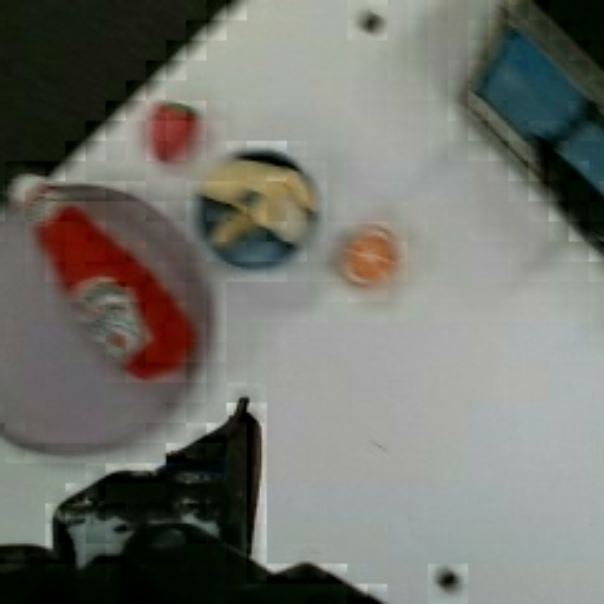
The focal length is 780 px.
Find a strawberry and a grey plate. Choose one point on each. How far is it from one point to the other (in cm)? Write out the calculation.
Strawberry: at (174, 119), depth ≈ 63.6 cm
Grey plate: at (51, 396), depth ≈ 66.7 cm
Offset in the image plane ≈ 25.6 cm
Depth offset = 66.7 - 63.6 = 3.1 cm
Total distance = √(offset in the image plane² + depth offset²) = √(25.6² + 3.1²) = 25.8 cm
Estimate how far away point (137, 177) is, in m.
0.66
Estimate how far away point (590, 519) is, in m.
0.66
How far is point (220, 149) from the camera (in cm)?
64.0
